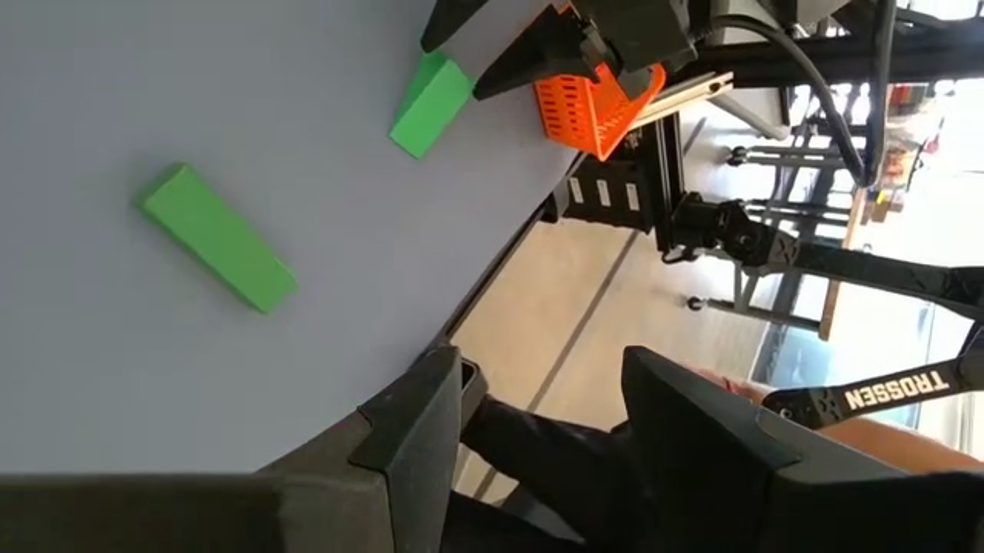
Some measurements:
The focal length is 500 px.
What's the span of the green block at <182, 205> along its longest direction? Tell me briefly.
I'd put the green block at <182, 205> at 7.7 centimeters.

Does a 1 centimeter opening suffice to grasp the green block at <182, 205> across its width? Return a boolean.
false

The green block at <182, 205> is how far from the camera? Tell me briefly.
20.9 centimeters or so.

